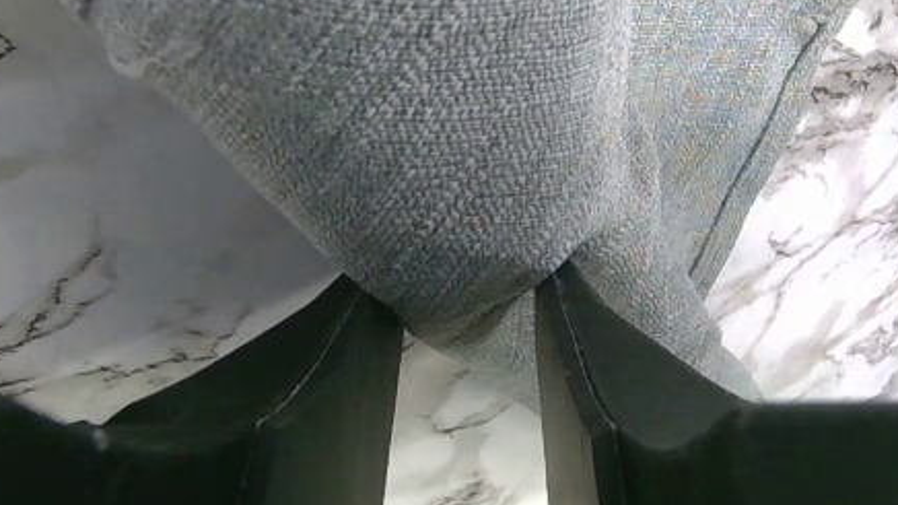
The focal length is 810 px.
Q: fingers to the grey napkin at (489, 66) how far
(Unit: centimetres)
A: 5.9 centimeters
